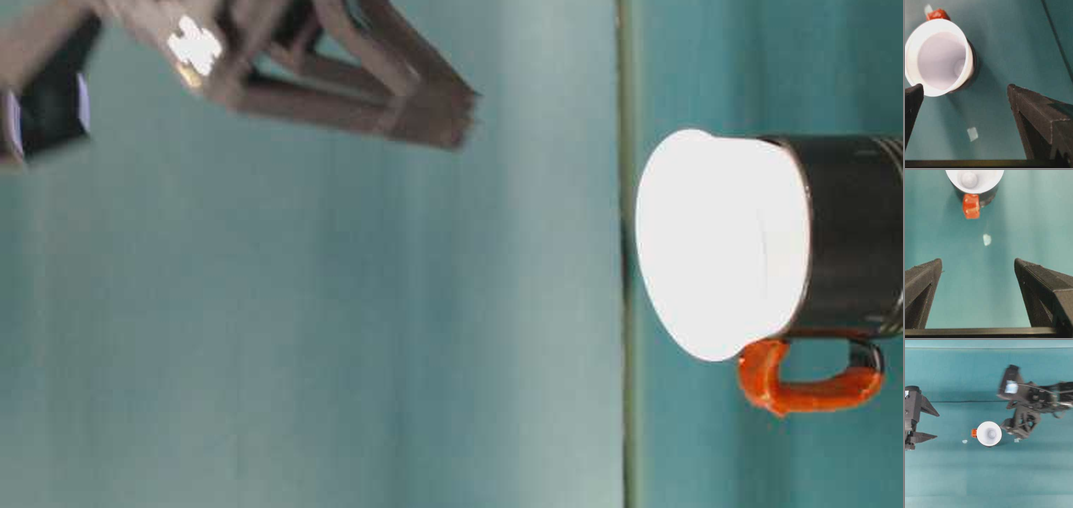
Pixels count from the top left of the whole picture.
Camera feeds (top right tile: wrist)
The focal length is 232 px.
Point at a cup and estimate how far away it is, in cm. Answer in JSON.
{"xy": [937, 57], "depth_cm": 29.4}
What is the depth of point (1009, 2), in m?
0.32
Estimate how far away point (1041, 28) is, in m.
0.32
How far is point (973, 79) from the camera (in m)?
0.33
